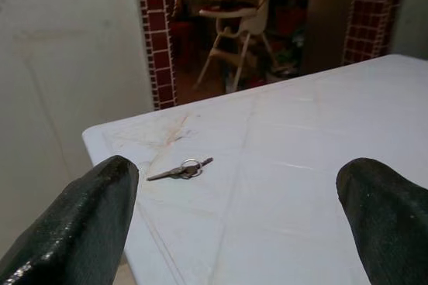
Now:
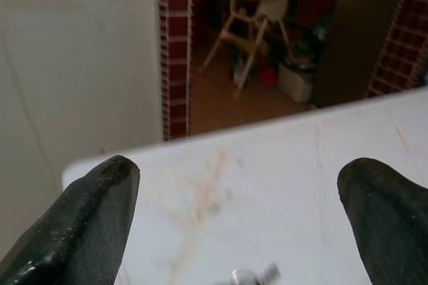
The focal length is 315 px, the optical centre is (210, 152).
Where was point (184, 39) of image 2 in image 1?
[165, 49]
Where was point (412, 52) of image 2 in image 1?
[368, 44]
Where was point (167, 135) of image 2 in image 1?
hidden
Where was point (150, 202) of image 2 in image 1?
[137, 139]
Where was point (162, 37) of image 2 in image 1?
[148, 51]
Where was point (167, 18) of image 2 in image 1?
[150, 35]
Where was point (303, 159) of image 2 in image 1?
[243, 111]
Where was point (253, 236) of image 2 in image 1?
[200, 148]
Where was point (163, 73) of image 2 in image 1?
[152, 78]
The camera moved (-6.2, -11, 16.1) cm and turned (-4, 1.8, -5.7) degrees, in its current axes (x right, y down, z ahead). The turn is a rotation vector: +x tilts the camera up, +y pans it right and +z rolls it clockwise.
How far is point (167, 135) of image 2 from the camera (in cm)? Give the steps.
Match in image 1: hidden, so can't triangulate
Estimated depth ≈ 81.7 cm
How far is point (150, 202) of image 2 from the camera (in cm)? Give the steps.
Match in image 1: (137, 139)
Lens distortion: small
Corrected for the turn = (137, 139) rotated by (4, -1.8, 5.7) degrees = (129, 109)
Parallax in y = 109 - 202 = -93 px
Pixels from centre = 109 - 152 = -43 px
Depth = (focal length · move down - pixels from centre · move ahead) / parallax = (315 · (-11) - (-43) · 16.1) / (-93) = (-3465 - (-692.3)) / (-93) = -2772.7 / (-93) = 29.8 cm
